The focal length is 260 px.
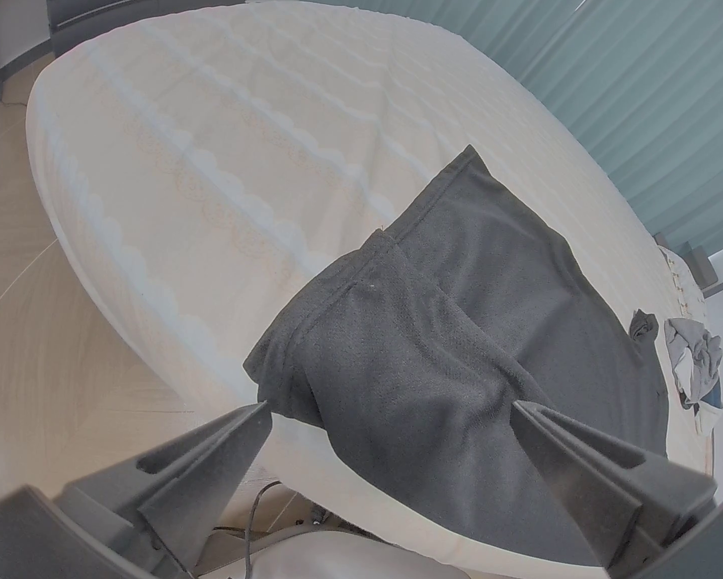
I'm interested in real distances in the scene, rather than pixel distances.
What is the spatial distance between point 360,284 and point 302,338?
0.159ft

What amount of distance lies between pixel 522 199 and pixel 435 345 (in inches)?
10.89

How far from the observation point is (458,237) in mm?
201

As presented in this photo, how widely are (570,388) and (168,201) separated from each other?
342mm

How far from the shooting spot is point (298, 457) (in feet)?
0.410

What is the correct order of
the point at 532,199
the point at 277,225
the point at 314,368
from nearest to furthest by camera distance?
1. the point at 314,368
2. the point at 277,225
3. the point at 532,199

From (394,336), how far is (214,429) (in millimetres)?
96

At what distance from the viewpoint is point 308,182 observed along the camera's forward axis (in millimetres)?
178

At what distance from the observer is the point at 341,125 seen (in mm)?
218

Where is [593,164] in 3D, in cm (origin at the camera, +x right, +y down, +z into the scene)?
(94.7, -51.5, 75.8)

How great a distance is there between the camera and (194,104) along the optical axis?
0.554 feet

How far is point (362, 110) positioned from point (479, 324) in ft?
0.779

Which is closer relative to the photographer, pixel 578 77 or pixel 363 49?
pixel 363 49

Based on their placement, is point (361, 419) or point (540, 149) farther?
point (540, 149)

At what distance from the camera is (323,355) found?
0.124 metres

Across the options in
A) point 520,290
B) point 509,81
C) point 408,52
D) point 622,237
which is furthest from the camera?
point 509,81

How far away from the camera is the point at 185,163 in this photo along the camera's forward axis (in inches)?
5.90

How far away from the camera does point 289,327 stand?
130mm

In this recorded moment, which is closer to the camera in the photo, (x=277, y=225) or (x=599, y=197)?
(x=277, y=225)

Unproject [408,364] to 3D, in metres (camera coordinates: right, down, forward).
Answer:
(0.024, 0.039, 0.133)

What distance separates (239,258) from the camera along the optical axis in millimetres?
143

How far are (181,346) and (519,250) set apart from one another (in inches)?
11.09

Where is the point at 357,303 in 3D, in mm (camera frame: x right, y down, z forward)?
(-2, 8, 148)
